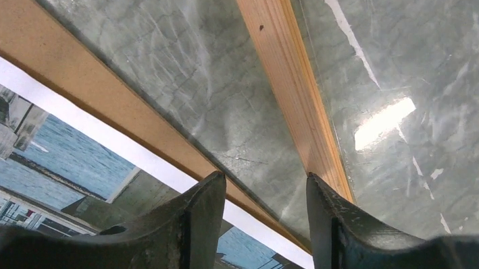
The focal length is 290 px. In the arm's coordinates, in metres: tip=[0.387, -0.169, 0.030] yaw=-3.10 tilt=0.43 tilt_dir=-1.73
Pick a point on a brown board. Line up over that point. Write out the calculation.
Brown board: pixel (79, 73)
Spot straight below the gripper: (263, 158)
Gap right in the picture: about -0.084 m
Gap up in the picture: about 0.051 m
Picture right, in the arm's axes = (cos(yaw), sin(yaw)) = (cos(-3.10), sin(-3.10)) = (-0.999, -0.042)
Picture up, in the arm's axes = (-sin(yaw), cos(yaw)) = (0.042, -0.999)
Move = gap right * picture right + gap up * picture up = -0.084 * (-0.999, -0.042) + 0.051 * (0.042, -0.999) = (0.086, -0.047) m
New position = tip + move = (0.387, -0.169) + (0.086, -0.047) = (0.473, -0.216) m
Length of the move = sqrt(0.086^2 + (-0.047)^2) = 0.098 m
Lined up before the move (within 0.02 m)? 0.098 >= 0.02, so no
